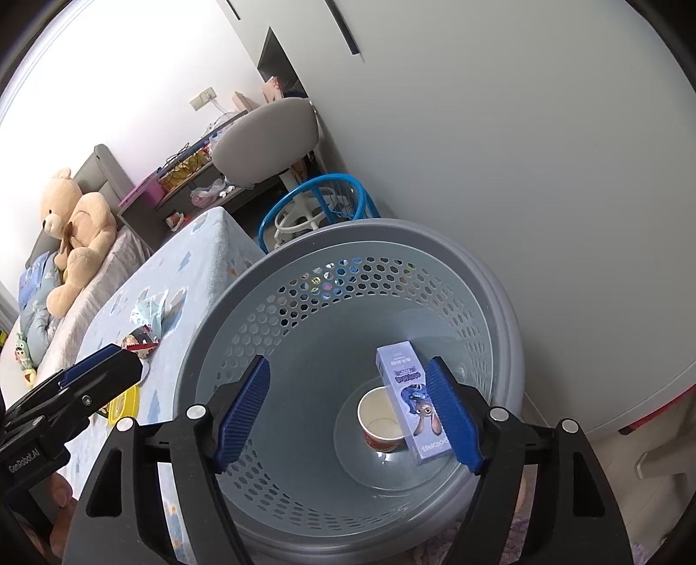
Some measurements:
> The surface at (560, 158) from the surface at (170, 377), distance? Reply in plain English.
The surface at (170, 377) lies at a distance from the surface at (560, 158) of about 42.6 cm.
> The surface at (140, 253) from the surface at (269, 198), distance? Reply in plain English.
The surface at (269, 198) lies at a distance from the surface at (140, 253) of about 84.1 cm.
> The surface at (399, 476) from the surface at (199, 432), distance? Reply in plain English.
The surface at (199, 432) lies at a distance from the surface at (399, 476) of about 31.7 cm.
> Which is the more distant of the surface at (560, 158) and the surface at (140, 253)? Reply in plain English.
As for the surface at (560, 158) and the surface at (140, 253), the farther away is the surface at (140, 253).
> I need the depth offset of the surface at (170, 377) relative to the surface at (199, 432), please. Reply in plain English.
How much farther the surface at (170, 377) is than the surface at (199, 432) from the camera: 17.5 cm.
